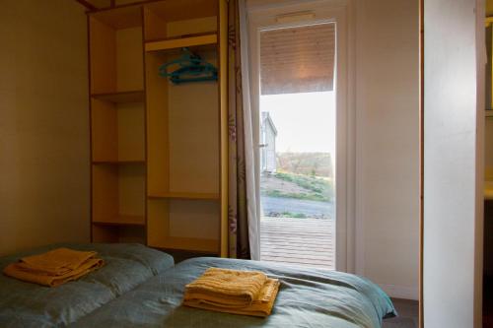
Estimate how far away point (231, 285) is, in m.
1.104
